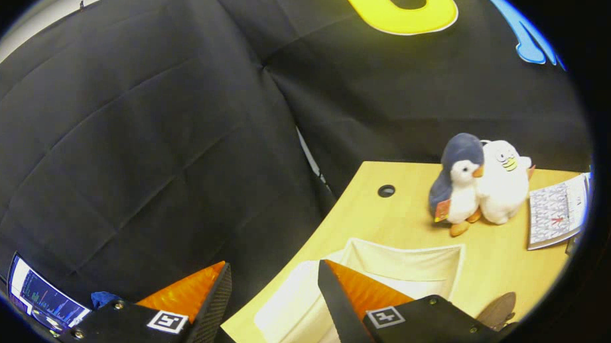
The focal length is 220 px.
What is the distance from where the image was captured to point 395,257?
0.298 metres

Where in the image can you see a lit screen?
[42,298]

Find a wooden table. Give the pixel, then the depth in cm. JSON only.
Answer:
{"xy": [366, 216], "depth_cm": 58.7}

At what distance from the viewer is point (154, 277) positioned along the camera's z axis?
562mm

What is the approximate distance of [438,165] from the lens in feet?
2.016

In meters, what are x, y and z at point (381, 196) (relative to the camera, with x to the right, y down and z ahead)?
(0.232, 0.086, 0.626)

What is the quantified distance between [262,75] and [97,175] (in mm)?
751

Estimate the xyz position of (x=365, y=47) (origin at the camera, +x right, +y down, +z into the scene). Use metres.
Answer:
(0.192, -0.415, 0.524)

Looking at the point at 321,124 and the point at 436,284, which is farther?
the point at 321,124

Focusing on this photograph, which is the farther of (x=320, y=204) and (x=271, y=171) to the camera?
(x=320, y=204)

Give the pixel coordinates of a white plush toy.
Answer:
(505, 181)

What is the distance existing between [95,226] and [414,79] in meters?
1.082

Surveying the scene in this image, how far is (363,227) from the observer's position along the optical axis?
558 millimetres

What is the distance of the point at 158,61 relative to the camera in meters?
0.522

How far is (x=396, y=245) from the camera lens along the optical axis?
0.459 meters

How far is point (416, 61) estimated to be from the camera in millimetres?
461

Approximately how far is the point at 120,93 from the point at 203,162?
0.411m

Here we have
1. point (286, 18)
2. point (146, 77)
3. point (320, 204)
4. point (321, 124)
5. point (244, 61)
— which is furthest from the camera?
point (320, 204)

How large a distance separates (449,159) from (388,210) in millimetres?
270

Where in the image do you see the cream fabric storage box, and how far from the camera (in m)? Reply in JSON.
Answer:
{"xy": [294, 315], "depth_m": 0.381}

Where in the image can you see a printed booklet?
(557, 210)

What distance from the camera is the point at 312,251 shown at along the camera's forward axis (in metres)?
0.558
